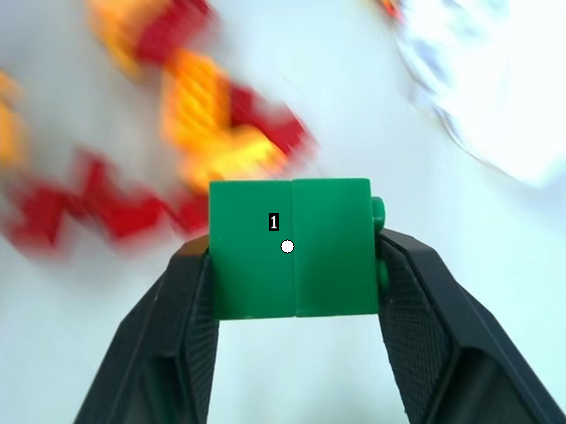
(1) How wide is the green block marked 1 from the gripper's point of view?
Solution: ~1.6 in
